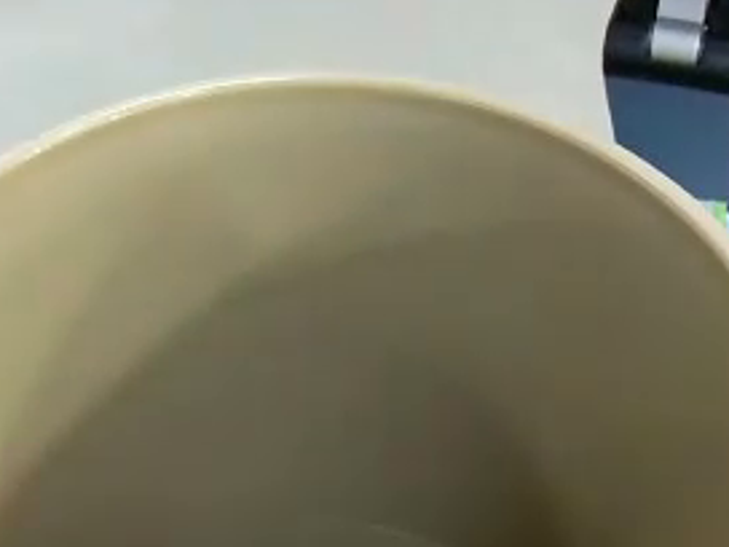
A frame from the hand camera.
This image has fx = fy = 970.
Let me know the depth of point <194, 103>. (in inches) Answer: 4.5 in
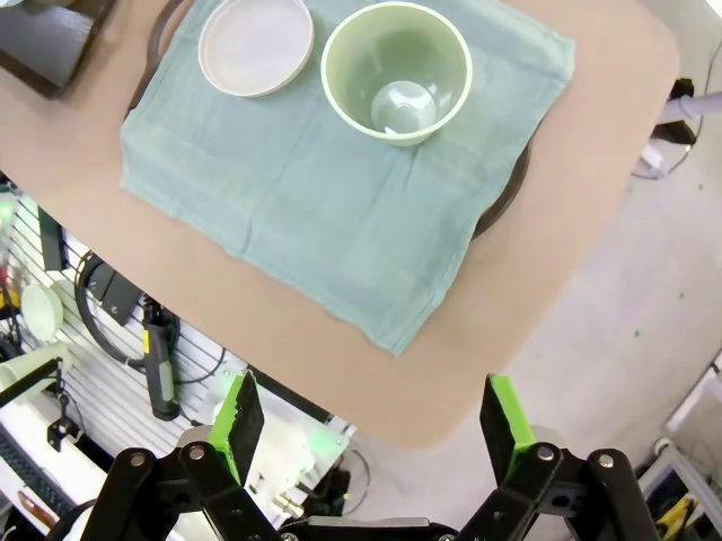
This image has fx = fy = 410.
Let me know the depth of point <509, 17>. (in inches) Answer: 12.9 in
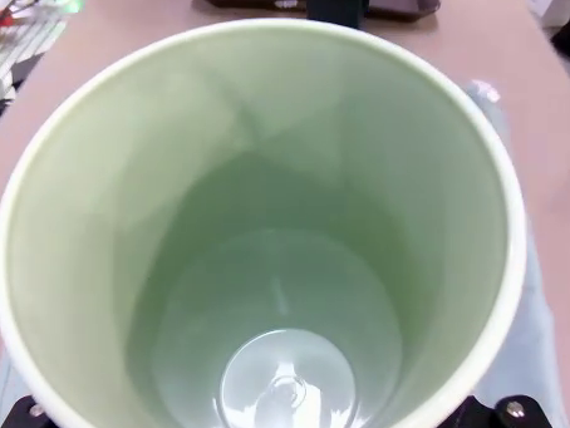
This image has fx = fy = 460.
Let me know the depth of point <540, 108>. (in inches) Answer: 15.7 in
